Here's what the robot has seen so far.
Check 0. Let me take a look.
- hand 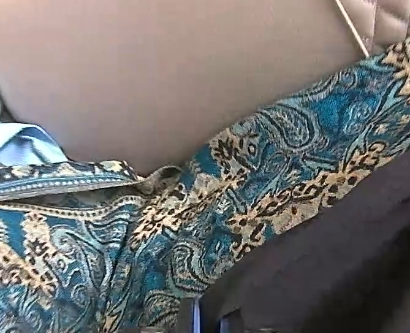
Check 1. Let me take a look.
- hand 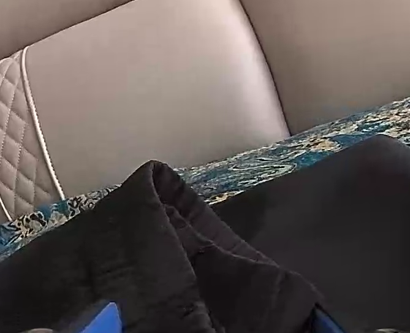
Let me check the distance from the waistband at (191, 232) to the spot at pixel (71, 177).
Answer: 40.2 cm
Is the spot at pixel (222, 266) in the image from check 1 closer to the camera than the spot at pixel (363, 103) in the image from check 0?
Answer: yep
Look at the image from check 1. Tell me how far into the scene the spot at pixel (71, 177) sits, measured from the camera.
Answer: 55.0 cm
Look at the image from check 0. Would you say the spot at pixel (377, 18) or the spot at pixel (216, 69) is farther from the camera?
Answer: the spot at pixel (216, 69)
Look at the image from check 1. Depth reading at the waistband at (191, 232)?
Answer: 18.1 cm
